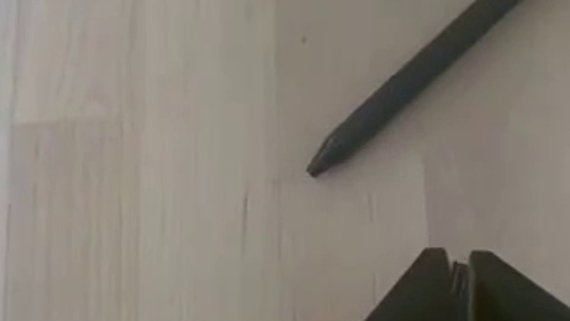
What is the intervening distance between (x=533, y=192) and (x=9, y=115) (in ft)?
0.60

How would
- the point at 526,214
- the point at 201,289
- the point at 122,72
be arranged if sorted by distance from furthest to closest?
the point at 122,72
the point at 201,289
the point at 526,214

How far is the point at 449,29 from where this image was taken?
0.617ft

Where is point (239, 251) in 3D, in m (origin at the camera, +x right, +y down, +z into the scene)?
(-0.014, 0.030, 0.192)

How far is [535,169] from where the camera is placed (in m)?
0.17

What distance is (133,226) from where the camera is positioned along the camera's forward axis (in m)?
0.20

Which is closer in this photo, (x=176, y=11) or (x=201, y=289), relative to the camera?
(x=201, y=289)

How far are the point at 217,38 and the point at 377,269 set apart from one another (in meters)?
0.10

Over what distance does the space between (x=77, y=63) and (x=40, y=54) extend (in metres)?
0.01

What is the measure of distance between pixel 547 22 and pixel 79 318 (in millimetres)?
182

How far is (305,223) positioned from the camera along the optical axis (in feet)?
0.62

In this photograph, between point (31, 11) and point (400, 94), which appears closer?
point (400, 94)

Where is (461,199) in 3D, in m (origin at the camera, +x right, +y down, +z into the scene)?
(0.056, 0.012, 0.177)

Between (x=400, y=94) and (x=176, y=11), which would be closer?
(x=400, y=94)

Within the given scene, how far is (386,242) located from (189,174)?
0.230ft

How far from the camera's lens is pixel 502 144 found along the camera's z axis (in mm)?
178

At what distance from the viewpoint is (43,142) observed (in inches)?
8.68

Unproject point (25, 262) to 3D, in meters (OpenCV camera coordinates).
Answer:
(-0.085, 0.035, 0.211)

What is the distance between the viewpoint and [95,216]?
0.21m

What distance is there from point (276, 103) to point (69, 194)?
0.08m

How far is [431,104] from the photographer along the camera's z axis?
0.613 feet

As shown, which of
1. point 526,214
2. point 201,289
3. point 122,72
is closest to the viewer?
point 526,214

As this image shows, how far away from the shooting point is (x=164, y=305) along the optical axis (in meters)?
0.20
